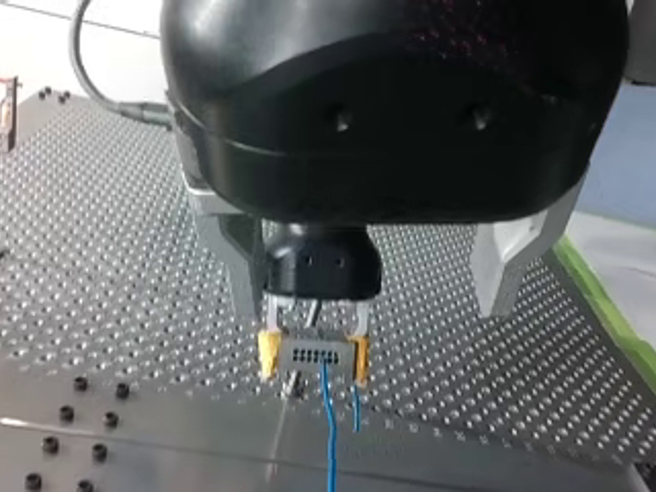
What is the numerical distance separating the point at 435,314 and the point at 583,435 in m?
0.189

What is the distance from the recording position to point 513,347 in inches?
25.51

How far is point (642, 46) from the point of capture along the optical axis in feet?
4.698

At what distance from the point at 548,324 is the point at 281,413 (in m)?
0.374

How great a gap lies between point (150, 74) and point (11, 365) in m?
1.109

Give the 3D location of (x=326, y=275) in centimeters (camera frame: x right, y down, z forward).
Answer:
(-0.1, 1.7, 34.5)

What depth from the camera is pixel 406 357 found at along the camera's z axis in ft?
1.925

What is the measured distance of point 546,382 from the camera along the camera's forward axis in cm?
60.5

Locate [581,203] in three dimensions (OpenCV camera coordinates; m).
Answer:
(0.489, -0.081, 1.215)

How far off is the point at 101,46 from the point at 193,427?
3.940 ft

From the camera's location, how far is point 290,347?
0.358 m

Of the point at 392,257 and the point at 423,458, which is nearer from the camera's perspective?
the point at 423,458

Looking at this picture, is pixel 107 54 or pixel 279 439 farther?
pixel 107 54

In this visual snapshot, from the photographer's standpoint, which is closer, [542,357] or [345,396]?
[345,396]

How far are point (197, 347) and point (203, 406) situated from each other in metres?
0.072

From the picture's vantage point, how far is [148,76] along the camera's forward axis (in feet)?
4.721

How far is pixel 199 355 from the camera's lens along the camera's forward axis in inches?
20.35

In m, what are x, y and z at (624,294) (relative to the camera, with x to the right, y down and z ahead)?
(0.401, 0.065, 0.850)

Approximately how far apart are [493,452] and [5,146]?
47.2 centimetres

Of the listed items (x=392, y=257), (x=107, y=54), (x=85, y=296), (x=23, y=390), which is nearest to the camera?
(x=23, y=390)

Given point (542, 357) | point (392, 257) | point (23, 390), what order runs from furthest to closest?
point (392, 257), point (542, 357), point (23, 390)

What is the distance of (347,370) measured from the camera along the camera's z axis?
14.18 inches

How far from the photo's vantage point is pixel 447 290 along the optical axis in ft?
2.395
